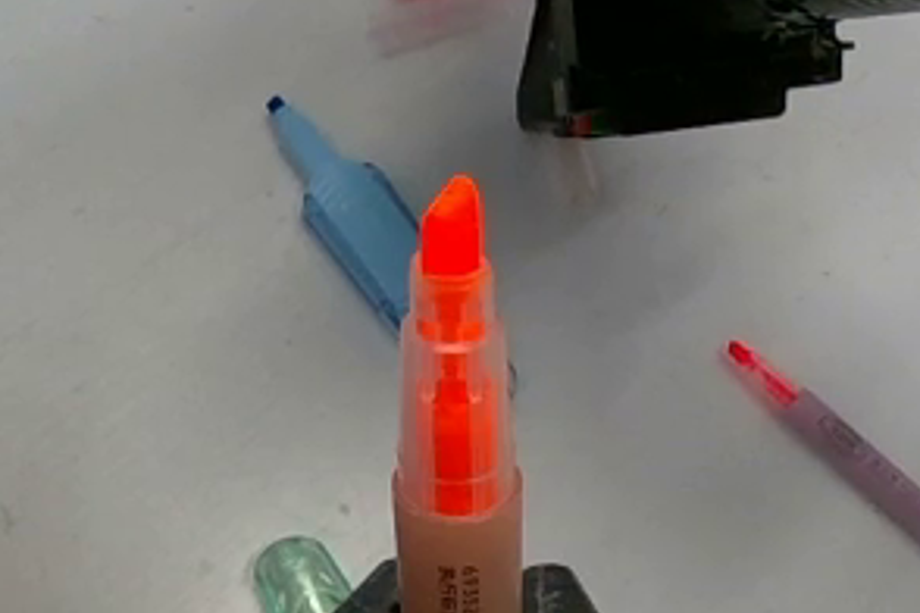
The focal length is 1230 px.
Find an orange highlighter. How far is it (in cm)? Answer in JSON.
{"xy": [455, 442], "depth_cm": 9.8}
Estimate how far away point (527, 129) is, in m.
0.383
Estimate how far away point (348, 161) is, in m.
0.364
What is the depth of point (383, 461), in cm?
34.9
